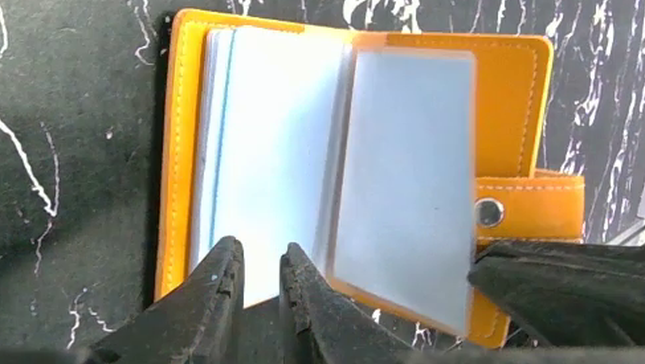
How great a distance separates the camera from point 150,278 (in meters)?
0.180

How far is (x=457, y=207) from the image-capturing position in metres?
0.184

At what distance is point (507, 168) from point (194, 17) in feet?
0.354

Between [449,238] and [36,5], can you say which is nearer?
[36,5]

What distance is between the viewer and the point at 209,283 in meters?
0.106

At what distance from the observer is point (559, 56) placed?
394mm

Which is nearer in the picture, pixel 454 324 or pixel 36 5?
pixel 36 5

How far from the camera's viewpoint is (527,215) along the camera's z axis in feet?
0.597

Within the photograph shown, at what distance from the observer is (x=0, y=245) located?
0.141 meters

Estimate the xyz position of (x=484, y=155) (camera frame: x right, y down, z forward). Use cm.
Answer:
(5.1, -0.8, 18.9)

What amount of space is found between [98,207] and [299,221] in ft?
0.243

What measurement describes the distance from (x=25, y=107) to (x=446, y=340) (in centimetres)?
29.2

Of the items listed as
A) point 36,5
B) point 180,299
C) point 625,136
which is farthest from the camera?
point 625,136

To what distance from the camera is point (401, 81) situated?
0.642 feet

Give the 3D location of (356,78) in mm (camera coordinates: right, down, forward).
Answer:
(12, -37, 207)

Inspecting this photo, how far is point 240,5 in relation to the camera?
18.2 cm

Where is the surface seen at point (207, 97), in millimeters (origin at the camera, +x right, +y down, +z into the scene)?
(-35, -26, 170)

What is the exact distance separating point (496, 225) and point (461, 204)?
0.012 metres

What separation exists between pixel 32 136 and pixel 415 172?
117mm

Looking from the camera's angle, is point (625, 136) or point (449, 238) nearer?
point (449, 238)

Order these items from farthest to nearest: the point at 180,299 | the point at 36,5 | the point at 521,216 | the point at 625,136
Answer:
the point at 625,136 > the point at 521,216 > the point at 36,5 > the point at 180,299

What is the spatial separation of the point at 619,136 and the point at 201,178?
48.3cm

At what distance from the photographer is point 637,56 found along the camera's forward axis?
0.527m
